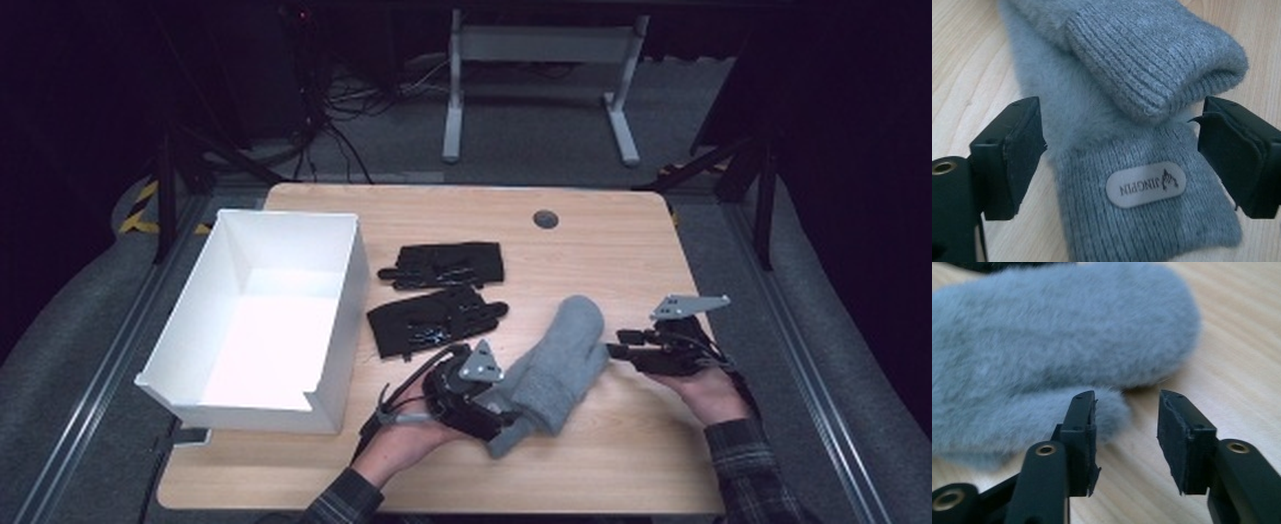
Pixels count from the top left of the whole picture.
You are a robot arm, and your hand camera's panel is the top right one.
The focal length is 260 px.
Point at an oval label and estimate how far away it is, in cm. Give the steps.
Location: (1146, 185)
Edge pixels: (1106, 193), (1186, 175)
Size in pixels = sqrt((1186 - 1106)**2 + (193 - 175)**2) = 82 px
Real size ~ 4.3 cm
Depth = focal length * real size / size in pixels = 260 * 4.3 / 82 = 13.6 cm
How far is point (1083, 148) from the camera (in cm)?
14.5
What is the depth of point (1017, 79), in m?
0.18
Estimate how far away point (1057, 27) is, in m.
0.16
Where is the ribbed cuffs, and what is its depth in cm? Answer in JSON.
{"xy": [1138, 66], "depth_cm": 13.0}
